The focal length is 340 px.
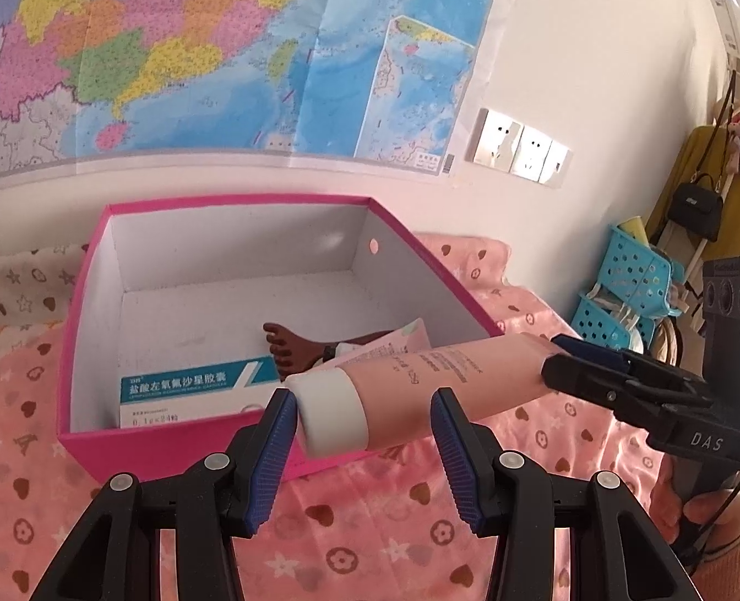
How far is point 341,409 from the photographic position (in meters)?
0.120

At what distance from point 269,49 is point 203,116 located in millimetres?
95

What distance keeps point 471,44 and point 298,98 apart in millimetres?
235

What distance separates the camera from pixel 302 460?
0.660ft

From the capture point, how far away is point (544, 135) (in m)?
0.463

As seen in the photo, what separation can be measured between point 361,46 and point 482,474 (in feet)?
1.266

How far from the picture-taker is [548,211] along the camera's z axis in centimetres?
58.7

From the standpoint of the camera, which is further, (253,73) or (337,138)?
(337,138)

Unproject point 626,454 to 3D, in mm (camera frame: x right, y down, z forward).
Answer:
(308, 182, 288)

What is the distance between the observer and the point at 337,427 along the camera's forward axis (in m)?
0.118

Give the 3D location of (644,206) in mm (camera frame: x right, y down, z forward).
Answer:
(873, -307, 785)

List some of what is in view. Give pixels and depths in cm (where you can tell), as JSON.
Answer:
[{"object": "pale pink packet", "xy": [396, 339], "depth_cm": 27.8}, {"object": "white cap", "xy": [333, 413], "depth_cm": 11.9}, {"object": "pink box", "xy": [88, 450]}]

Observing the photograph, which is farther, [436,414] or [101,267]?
[101,267]

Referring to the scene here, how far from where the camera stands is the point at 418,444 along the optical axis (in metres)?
0.269

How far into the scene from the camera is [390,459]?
9.93 inches

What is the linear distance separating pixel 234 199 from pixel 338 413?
0.872 ft

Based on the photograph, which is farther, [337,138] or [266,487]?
[337,138]

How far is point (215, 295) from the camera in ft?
1.120
